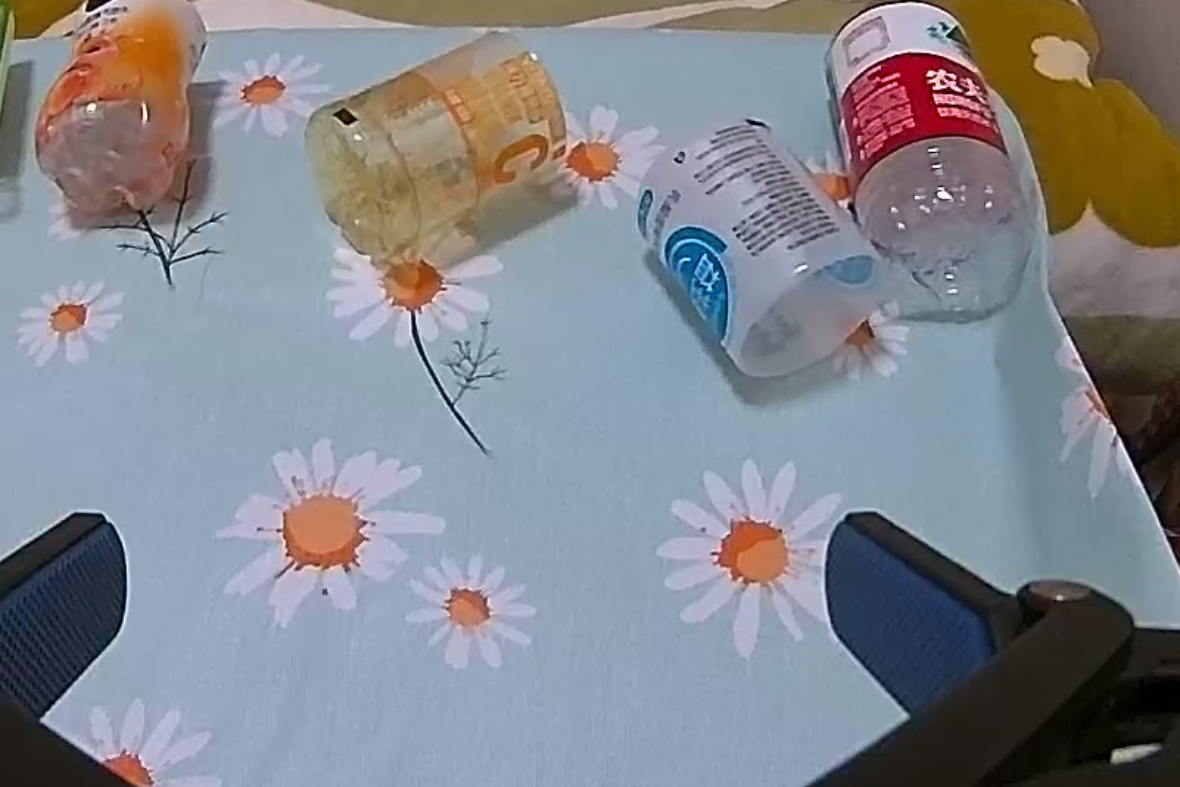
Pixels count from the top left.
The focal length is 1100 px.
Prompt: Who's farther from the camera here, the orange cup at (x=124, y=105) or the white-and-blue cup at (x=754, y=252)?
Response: the orange cup

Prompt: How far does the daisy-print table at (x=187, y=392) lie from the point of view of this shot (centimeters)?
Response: about 37cm

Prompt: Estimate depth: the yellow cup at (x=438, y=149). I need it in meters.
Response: about 0.38m

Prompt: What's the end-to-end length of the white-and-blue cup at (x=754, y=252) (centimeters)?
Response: about 9cm

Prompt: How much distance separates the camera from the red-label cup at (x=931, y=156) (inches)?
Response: about 14in

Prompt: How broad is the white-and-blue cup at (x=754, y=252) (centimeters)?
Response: about 6cm

